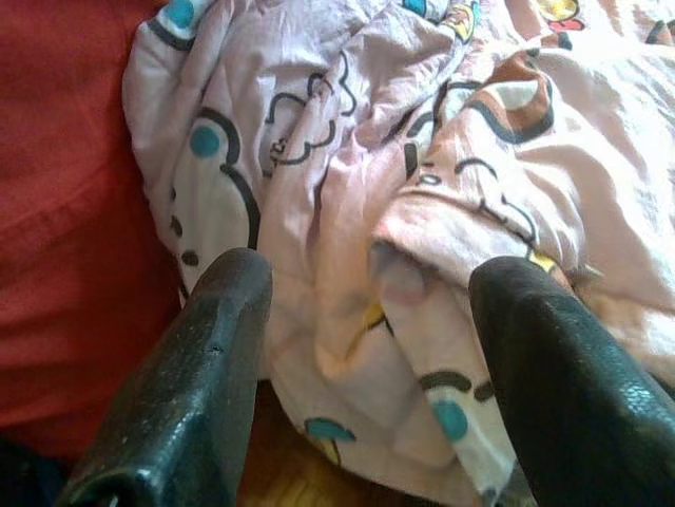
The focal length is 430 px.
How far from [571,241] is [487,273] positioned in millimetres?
179

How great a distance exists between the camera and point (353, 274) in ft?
0.844

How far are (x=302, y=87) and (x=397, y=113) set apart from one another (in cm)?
7.3

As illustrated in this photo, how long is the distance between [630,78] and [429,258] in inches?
8.87

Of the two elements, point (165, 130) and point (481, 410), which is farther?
point (165, 130)

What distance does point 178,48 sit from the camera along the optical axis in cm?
30.3

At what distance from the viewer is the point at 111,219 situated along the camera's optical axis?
1.135 feet

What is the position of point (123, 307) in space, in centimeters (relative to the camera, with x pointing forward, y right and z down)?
(39.4, -20.4, 5.0)

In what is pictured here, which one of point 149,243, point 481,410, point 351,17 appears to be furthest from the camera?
point 149,243

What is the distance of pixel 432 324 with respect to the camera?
9.42 inches

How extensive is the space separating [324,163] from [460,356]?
0.515 feet

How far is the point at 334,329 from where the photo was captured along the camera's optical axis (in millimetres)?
271

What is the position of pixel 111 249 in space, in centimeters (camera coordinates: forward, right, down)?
(35.9, -19.7, -0.4)

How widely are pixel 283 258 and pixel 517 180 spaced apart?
160 mm

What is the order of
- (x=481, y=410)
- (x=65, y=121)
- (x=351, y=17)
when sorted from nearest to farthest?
(x=481, y=410), (x=65, y=121), (x=351, y=17)

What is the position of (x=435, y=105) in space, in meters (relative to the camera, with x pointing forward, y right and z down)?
(0.340, 0.076, -0.121)

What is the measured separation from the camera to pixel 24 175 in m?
0.266

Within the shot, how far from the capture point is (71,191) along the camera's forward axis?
0.302m

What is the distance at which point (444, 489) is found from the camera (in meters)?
0.289

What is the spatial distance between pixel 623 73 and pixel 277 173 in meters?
0.261

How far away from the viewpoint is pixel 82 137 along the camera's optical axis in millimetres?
292

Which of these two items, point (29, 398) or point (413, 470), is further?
point (29, 398)

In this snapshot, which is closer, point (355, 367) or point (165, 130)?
point (355, 367)
